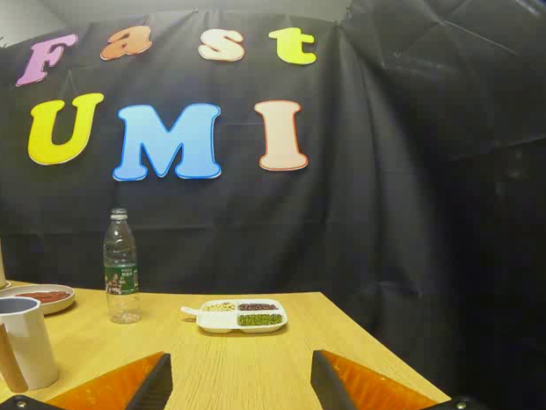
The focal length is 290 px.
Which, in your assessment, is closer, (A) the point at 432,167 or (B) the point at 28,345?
(B) the point at 28,345

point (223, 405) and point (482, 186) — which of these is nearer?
point (223, 405)

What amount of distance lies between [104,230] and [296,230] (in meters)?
0.58

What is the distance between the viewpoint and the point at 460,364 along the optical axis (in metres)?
0.53

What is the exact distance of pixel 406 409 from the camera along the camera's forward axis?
0.07 metres

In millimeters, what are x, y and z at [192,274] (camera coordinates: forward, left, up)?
(787, 233, -226)

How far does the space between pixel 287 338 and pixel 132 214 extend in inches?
24.49

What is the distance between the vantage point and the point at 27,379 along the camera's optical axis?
0.497ft

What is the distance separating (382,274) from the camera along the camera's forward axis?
0.82 meters

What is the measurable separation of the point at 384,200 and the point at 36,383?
943mm

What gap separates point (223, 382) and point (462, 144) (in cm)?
87.6

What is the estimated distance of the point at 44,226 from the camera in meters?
0.70

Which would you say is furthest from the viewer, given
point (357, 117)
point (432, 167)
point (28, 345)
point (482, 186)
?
point (357, 117)

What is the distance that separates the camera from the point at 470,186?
0.66 m

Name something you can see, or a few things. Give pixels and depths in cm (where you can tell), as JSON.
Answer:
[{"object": "clear plastic bottle", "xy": [122, 268]}, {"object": "shallow plate", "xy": [46, 297]}, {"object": "white cup", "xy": [18, 343], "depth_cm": 15.9}]

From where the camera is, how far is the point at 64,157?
0.76m

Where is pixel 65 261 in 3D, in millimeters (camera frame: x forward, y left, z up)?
(701, 632, -178)

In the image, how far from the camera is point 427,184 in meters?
0.78
